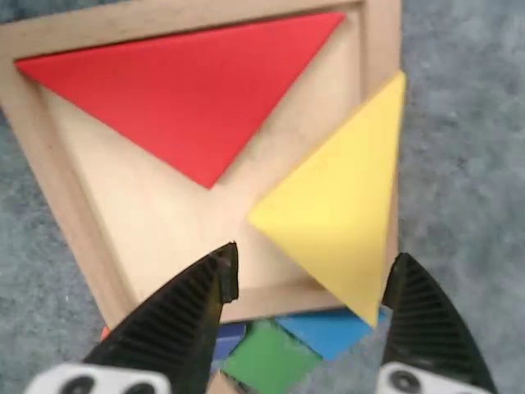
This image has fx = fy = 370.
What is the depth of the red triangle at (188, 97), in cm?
11.5
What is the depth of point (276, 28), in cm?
10.9
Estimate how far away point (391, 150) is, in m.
0.114
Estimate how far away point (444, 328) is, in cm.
8.6
